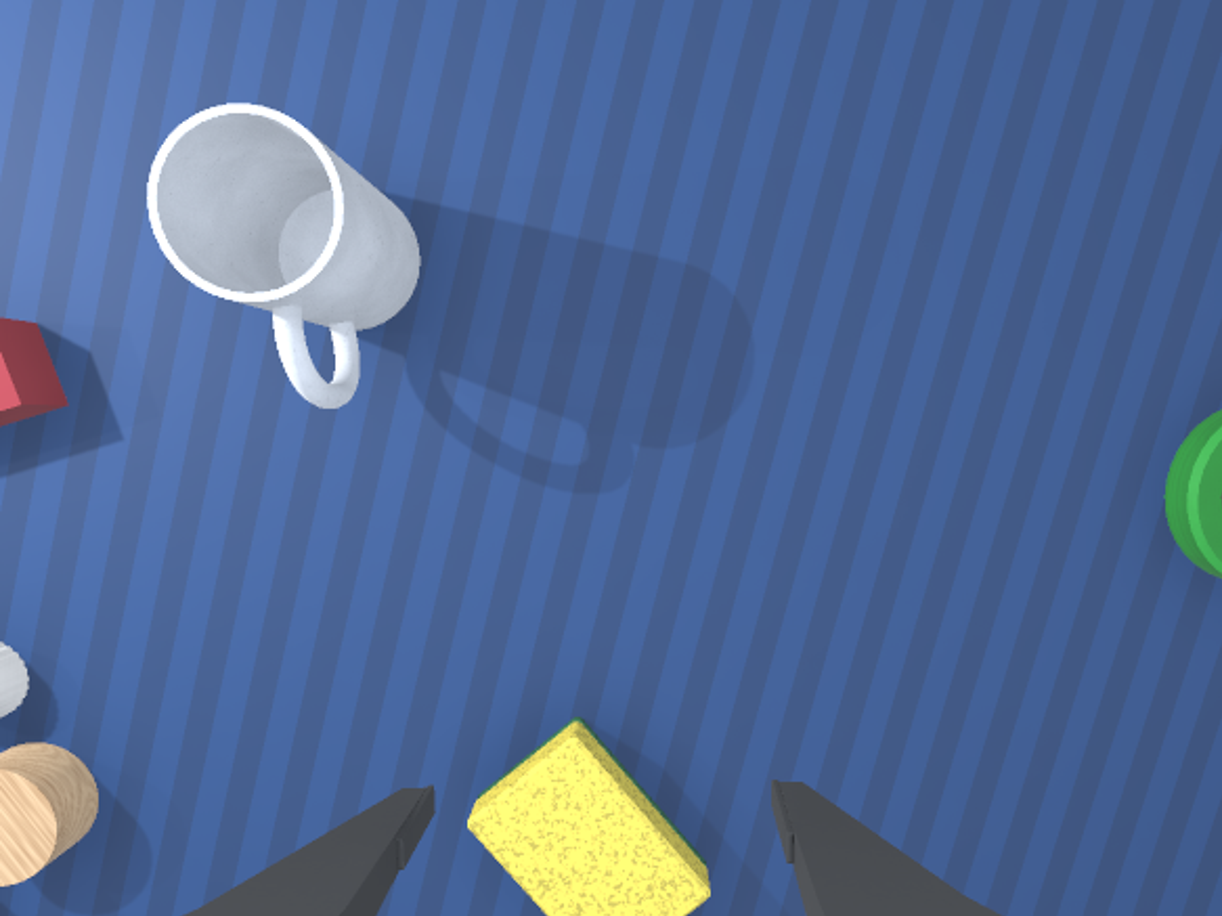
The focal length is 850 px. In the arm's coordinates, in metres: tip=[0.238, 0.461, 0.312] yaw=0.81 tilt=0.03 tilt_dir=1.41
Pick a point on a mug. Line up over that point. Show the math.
Mug: at (273, 227)
Going straight down, the gripper lands at: (627, 537)
Gap right in the image: about -0.153 m
Gap up in the image: about 0.142 m
Image right, in the arm's axes = (cos(yaw), sin(yaw)) = (cos(0.81), sin(0.81)) = (0.689, 0.724)
Image up, in the arm's axes = (-sin(yaw), cos(yaw)) = (-0.724, 0.689)
Move = gap right * image right + gap up * image up = -0.153 * (0.689, 0.724) + 0.142 * (-0.724, 0.689) = (-0.208, -0.013) m
New position = tip + move = (0.238, 0.461) + (-0.208, -0.013) = (0.030, 0.448) m
Length of the move = sqrt((-0.208)^2 + (-0.013)^2) = 0.208 m
Lined up already (within 0.02 m)? 0.208 >= 0.02, so no
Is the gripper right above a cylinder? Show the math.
Cylinder: at (40, 808)
Going straight down, the gripper lands at: (627, 537)
Gap right in the image: about -0.264 m
Gap up in the image: about -0.114 m
Image right, in the arm's axes = (cos(yaw), sin(yaw)) = (cos(0.81), sin(0.81)) = (0.689, 0.724)
Image up, in the arm's axes = (-sin(yaw), cos(yaw)) = (-0.724, 0.689)
Move = gap right * image right + gap up * image up = -0.264 * (0.689, 0.724) + (-0.114) * (-0.724, 0.689) = (-0.099, -0.270) m
New position = tip + move = (0.238, 0.461) + (-0.099, -0.270) = (0.139, 0.191) m
Length of the move = sqrt((-0.099)^2 + (-0.270)^2) = 0.288 m
Lined up (within 0.02 m)? 0.288 >= 0.02, so no
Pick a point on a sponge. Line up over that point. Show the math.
Sponge: at (587, 837)
Going straight down, the gripper lands at: (627, 537)
Gap right in the image: about -0.020 m
Gap up in the image: about -0.135 m
Image right, in the arm's axes = (cos(yaw), sin(yaw)) = (cos(0.81), sin(0.81)) = (0.689, 0.724)
Image up, in the arm's axes = (-sin(yaw), cos(yaw)) = (-0.724, 0.689)
Move = gap right * image right + gap up * image up = -0.020 * (0.689, 0.724) + (-0.135) * (-0.724, 0.689) = (0.084, -0.107) m
New position = tip + move = (0.238, 0.461) + (0.084, -0.107) = (0.322, 0.354) m
Length of the move = sqrt(0.084^2 + (-0.107)^2) = 0.136 m
Lined up already (within 0.02 m)? 0.136 >= 0.02, so no
